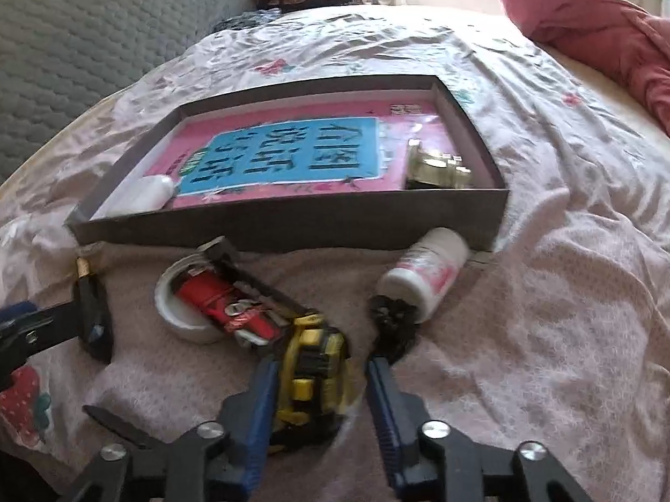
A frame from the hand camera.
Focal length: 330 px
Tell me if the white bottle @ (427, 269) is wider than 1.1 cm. Yes.
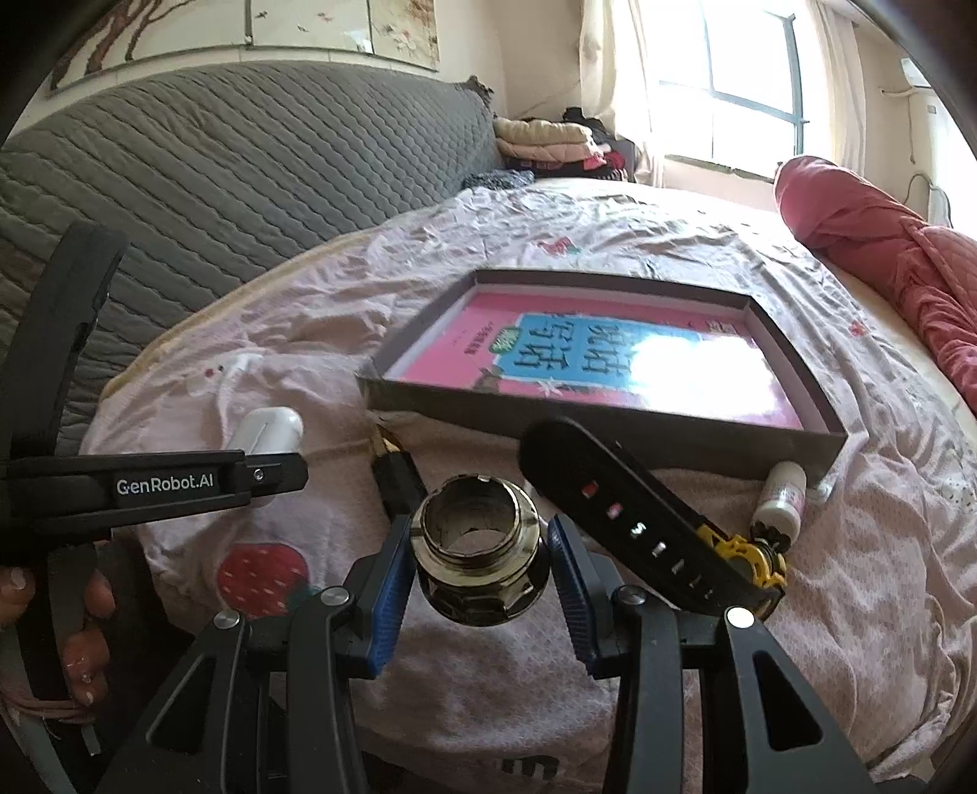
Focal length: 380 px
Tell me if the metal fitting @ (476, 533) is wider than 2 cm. Yes.
